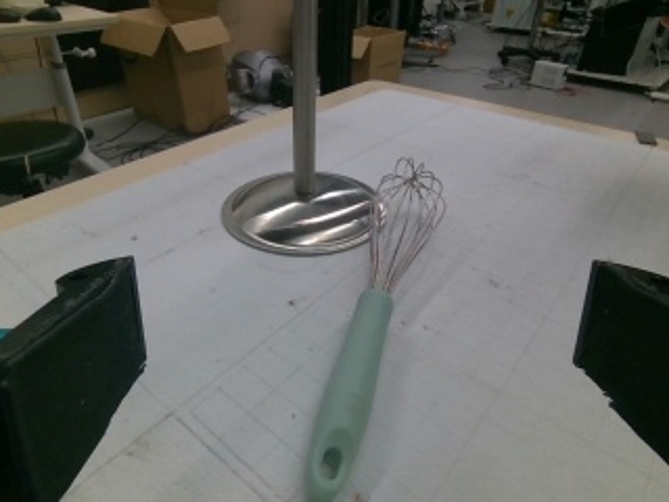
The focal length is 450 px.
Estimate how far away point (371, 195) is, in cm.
42.5
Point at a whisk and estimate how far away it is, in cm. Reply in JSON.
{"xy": [406, 206], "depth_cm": 42.1}
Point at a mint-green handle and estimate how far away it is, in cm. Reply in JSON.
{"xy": [345, 404], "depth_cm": 21.3}
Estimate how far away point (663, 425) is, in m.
0.072
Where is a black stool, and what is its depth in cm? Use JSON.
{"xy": [1, 155], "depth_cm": 100.1}
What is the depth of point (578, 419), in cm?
23.4
